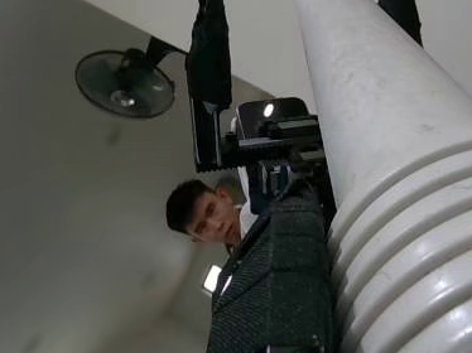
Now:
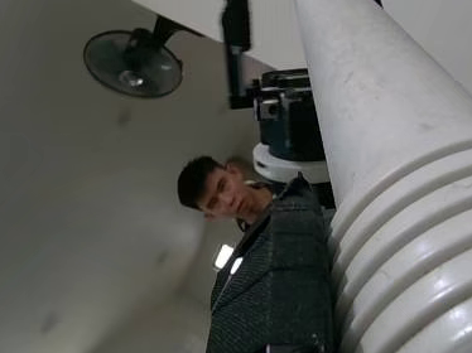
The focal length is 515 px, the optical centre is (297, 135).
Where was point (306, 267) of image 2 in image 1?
on the gripper
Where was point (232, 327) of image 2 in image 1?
on the gripper
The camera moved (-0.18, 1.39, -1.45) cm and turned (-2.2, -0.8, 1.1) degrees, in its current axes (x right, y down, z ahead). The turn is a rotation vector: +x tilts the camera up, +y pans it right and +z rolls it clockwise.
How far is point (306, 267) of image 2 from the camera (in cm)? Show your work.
In image 1: it moves with the camera, so can't triangulate
Estimated depth ≈ 6.9 cm
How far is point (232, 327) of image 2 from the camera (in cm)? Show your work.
In image 1: it moves with the camera, so can't triangulate
Estimated depth ≈ 6.9 cm
